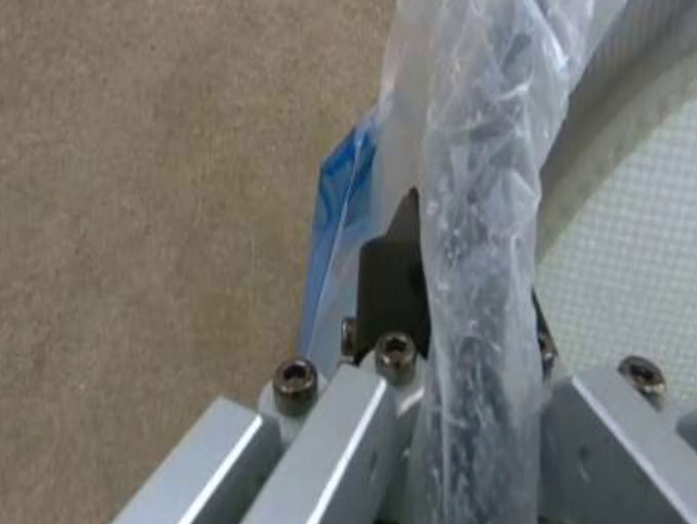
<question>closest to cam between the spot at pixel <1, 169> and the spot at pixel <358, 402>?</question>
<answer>the spot at pixel <358, 402></answer>
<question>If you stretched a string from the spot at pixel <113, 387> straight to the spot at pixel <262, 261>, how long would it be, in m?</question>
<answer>0.129 m</answer>
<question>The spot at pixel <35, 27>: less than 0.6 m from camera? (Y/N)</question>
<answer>Y</answer>
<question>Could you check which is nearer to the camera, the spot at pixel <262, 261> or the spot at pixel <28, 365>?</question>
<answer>the spot at pixel <28, 365></answer>
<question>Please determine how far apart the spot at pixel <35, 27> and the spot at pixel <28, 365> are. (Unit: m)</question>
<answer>0.204 m</answer>
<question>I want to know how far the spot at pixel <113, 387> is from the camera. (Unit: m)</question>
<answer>0.375 m</answer>
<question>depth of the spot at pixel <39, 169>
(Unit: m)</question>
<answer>0.392 m</answer>
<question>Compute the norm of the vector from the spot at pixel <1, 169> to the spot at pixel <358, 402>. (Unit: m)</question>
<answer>0.401 m</answer>
